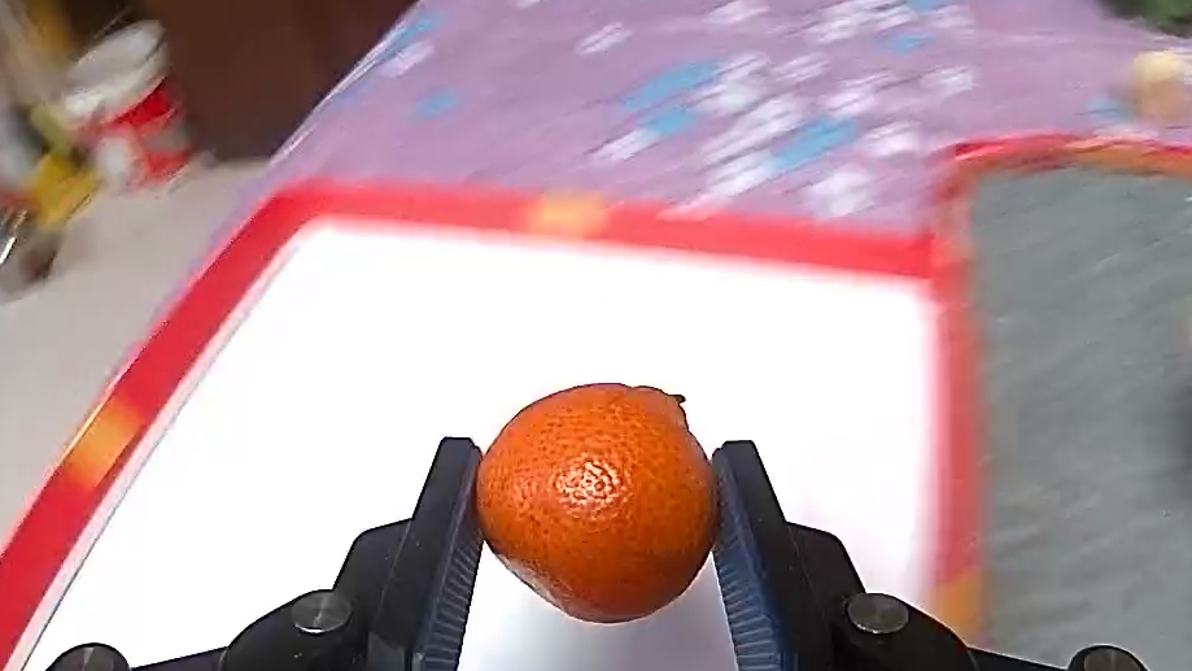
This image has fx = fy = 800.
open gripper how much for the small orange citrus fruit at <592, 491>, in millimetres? ~32 mm
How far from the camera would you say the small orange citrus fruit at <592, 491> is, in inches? ~4.0 in
